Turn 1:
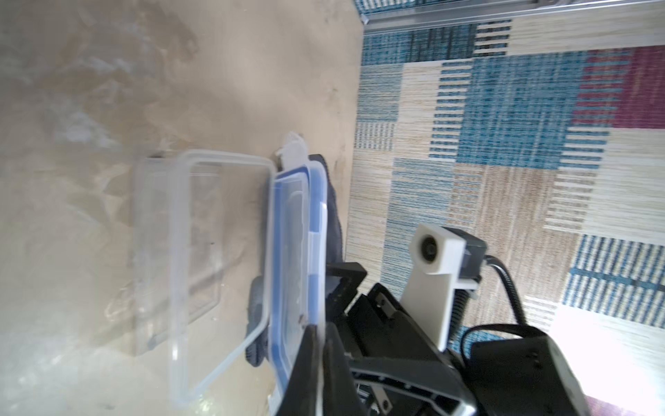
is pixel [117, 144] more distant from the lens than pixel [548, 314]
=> no
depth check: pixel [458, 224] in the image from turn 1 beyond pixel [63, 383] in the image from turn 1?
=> yes
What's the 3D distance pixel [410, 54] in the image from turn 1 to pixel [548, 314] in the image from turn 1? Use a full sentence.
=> A string stretched from pixel [410, 54] in the image from turn 1 to pixel [548, 314] in the image from turn 1 would measure 0.654 metres.
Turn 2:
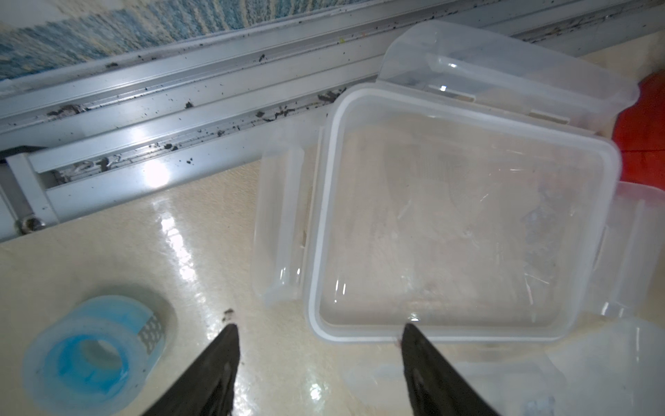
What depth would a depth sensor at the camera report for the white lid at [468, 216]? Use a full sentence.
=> By my estimate, the white lid at [468, 216] is 0.148 metres from the camera.
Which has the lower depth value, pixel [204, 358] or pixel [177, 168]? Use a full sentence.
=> From the camera's viewpoint, the closer of pixel [204, 358] and pixel [177, 168] is pixel [204, 358].
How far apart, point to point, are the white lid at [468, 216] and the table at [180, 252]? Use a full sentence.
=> The direct distance between the white lid at [468, 216] and the table at [180, 252] works out to 0.173 metres.
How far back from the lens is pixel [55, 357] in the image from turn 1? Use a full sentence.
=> The range from the camera to pixel [55, 357] in the image from turn 1 is 0.106 metres.
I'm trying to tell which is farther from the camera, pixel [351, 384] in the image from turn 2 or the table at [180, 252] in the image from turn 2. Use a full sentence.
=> When pixel [351, 384] in the image from turn 2 and the table at [180, 252] in the image from turn 2 are compared by camera distance, the farther is pixel [351, 384] in the image from turn 2.
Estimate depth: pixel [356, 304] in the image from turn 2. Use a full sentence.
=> In camera coordinates, pixel [356, 304] in the image from turn 2 has a depth of 0.144 metres.
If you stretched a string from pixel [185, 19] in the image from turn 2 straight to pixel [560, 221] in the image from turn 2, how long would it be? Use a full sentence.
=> The distance separating pixel [185, 19] in the image from turn 2 and pixel [560, 221] in the image from turn 2 is roughly 0.270 metres.
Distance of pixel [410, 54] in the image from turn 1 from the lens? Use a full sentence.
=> Pixel [410, 54] in the image from turn 1 lies at roughly 0.565 metres from the camera.
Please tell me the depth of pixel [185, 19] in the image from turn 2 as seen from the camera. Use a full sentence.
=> By my estimate, pixel [185, 19] in the image from turn 2 is 0.134 metres from the camera.
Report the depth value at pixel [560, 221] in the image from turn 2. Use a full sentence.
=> By my estimate, pixel [560, 221] in the image from turn 2 is 0.161 metres from the camera.
